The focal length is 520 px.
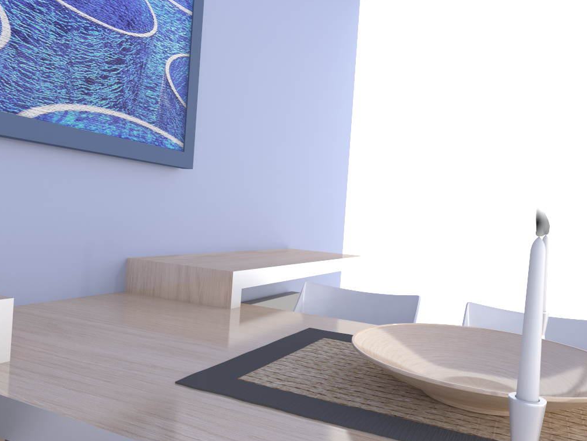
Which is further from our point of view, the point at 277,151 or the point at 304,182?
the point at 304,182

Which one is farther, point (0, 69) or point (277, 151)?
point (277, 151)

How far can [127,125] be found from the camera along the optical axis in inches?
69.1

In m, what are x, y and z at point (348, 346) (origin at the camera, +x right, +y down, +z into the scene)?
(0.14, 0.31, 1.29)

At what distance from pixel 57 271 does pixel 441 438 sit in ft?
4.26

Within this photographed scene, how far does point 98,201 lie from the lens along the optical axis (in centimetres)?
175

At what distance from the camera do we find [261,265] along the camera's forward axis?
1.95 m

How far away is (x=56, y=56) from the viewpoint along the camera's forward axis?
1.49 meters

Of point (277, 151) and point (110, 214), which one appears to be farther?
point (277, 151)

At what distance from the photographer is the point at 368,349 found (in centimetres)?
101

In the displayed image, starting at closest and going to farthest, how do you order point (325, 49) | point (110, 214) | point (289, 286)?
point (110, 214), point (289, 286), point (325, 49)

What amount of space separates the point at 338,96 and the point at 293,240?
3.71ft

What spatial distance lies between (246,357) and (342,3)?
3.03 meters

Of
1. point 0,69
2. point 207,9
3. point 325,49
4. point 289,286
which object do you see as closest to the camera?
point 0,69

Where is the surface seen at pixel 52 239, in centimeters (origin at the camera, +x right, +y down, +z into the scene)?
(-75, 6, 160)

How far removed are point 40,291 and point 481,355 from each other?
1.26m

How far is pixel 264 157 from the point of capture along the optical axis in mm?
2718

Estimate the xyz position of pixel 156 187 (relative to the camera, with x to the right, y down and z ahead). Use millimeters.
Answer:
(-529, -128, 2003)

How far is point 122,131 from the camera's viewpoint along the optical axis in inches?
68.2

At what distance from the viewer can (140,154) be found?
1.81 metres

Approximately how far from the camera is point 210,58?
2.25 metres

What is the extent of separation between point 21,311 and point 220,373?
0.75 meters

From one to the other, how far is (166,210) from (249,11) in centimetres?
111
